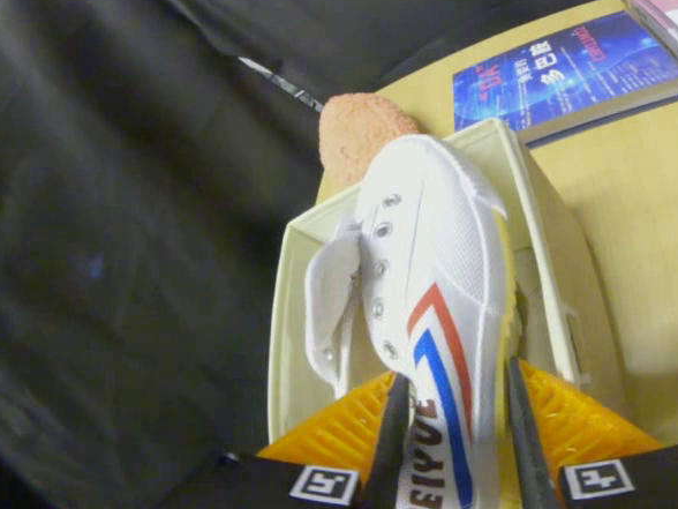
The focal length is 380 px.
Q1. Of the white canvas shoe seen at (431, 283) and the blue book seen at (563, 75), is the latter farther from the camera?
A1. yes

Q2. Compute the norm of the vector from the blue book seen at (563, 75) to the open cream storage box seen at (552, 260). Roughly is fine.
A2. 12 inches

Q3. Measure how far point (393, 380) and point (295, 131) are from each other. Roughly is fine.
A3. 30 inches

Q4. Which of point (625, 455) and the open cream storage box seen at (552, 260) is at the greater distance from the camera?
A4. the open cream storage box seen at (552, 260)

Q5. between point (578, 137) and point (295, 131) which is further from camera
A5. point (295, 131)

